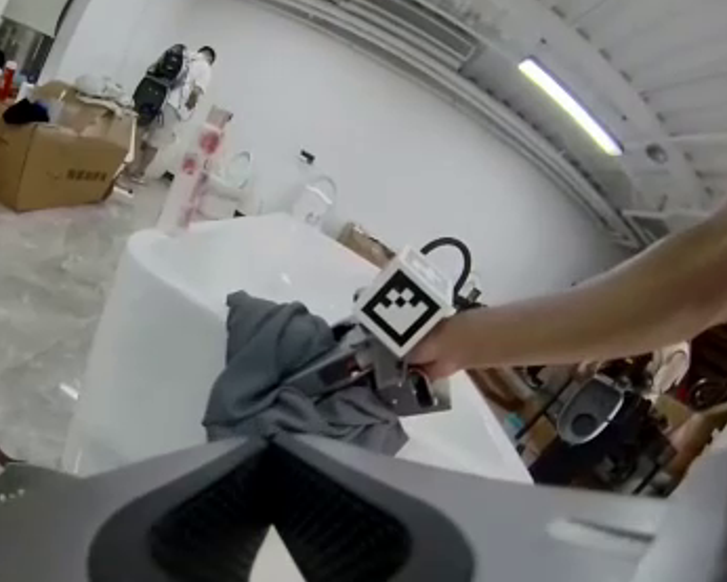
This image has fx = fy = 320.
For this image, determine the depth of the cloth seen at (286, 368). Looks like 12 in.
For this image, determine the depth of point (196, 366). Looks like 13 in.
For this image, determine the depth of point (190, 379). Looks like 13 in.
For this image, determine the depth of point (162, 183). Looks like 112 in.
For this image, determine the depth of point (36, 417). Looks like 17 in.
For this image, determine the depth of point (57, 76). Looks like 59 in.
